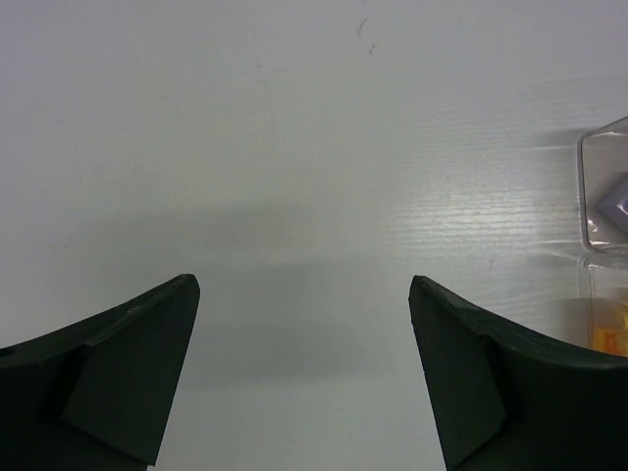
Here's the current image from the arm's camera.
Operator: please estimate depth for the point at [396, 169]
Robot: Maybe 25.3 cm.
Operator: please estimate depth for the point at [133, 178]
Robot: Maybe 27.2 cm.
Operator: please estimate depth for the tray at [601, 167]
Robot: Maybe 23.8 cm.
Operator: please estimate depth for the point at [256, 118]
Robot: Maybe 26.2 cm.
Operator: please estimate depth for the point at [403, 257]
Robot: Maybe 25.3 cm.
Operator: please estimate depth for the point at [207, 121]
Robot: Maybe 26.6 cm.
